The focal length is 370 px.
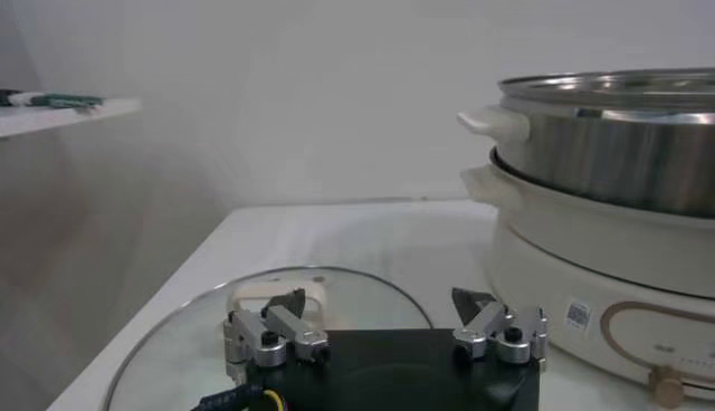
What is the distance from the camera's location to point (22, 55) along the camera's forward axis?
23.97 inches

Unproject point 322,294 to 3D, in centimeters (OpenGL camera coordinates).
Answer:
(-3.3, -7.2, -31.0)

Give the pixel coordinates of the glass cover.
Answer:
(202,336)

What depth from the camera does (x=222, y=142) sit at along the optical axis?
0.655 metres

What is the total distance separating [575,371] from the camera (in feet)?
0.985

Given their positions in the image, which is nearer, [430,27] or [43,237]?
[430,27]

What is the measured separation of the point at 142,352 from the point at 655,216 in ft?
1.397

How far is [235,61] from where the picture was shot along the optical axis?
1.983ft

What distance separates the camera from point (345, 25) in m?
0.578

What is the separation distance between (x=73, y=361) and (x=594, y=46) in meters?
1.256

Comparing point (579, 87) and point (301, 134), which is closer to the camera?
point (579, 87)

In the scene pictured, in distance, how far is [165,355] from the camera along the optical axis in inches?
13.27

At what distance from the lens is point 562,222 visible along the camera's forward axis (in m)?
0.279

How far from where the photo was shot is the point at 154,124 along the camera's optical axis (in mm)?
646

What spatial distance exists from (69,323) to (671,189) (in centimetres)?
106.7

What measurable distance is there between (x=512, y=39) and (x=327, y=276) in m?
0.468

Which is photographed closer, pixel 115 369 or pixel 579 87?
pixel 115 369

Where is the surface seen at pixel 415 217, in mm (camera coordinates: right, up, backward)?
(89, -14, -610)
